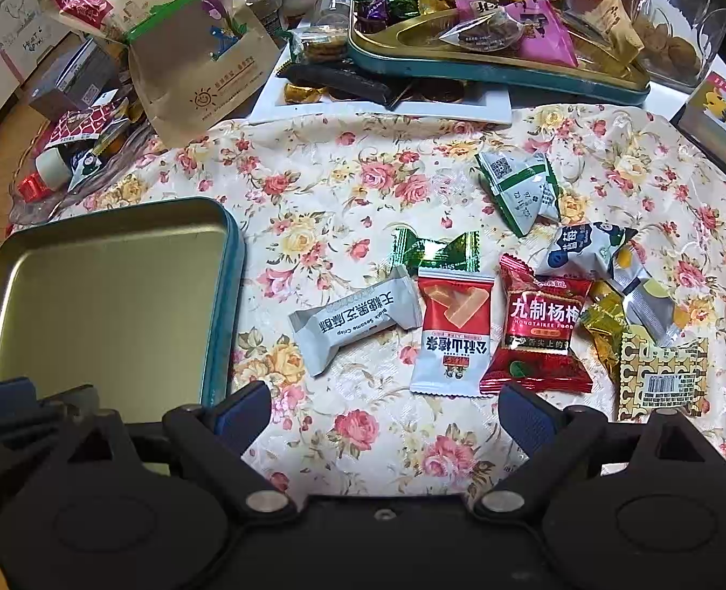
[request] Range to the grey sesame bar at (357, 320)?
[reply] 23.1 centimeters from the camera.
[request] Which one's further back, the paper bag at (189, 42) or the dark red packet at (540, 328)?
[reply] I think the paper bag.
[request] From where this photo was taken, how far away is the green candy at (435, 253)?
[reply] Estimated at 24.7 centimeters.
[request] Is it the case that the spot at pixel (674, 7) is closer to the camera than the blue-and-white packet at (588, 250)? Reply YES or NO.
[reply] NO
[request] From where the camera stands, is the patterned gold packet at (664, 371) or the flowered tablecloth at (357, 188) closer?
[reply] It looks like the patterned gold packet is nearer.
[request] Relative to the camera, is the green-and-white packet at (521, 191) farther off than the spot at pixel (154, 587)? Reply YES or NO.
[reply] YES
